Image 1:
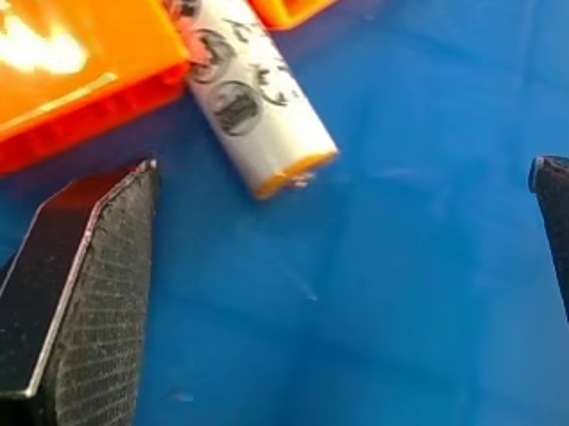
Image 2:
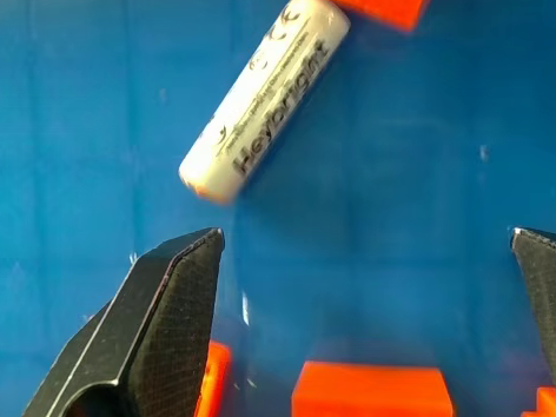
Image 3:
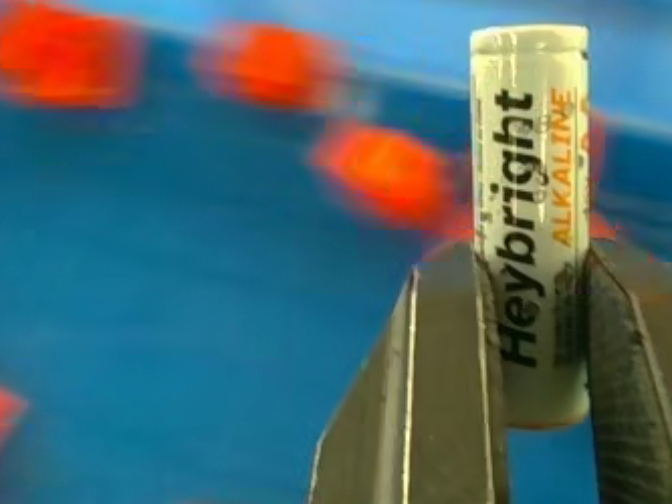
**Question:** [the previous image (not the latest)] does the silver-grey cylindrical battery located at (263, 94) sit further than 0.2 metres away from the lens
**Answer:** no

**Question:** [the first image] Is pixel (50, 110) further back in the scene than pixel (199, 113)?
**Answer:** no

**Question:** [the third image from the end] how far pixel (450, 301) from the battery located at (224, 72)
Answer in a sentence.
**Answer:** The estimated distance from the battery located at (224, 72) to pixel (450, 301) is 0.052 metres.

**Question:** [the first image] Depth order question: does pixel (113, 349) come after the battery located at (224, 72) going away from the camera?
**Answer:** no

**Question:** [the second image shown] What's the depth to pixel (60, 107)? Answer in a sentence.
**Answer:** Measured from the camera, pixel (60, 107) is 0.128 metres away.

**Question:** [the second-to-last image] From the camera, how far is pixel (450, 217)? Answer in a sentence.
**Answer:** Pixel (450, 217) has a depth from the camera of 0.110 metres.

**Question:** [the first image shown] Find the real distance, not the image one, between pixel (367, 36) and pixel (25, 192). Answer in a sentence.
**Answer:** Between pixel (367, 36) and pixel (25, 192), the distance is 0.064 metres.

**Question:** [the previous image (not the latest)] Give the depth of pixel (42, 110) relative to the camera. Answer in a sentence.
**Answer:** The distance between the camera and pixel (42, 110) comes out to 0.129 metres.

